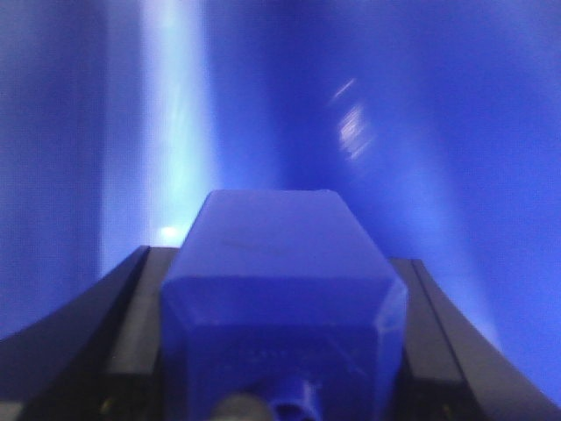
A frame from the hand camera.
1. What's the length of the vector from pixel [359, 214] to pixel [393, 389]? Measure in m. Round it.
0.26 m
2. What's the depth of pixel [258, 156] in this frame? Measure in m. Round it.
0.34 m
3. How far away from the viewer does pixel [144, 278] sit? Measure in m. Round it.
0.10 m
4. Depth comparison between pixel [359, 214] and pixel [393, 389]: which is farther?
pixel [359, 214]
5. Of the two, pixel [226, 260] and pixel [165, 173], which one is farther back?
pixel [165, 173]
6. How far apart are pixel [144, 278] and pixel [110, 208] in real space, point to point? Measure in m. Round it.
0.24 m
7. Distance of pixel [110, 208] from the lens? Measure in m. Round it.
0.33 m
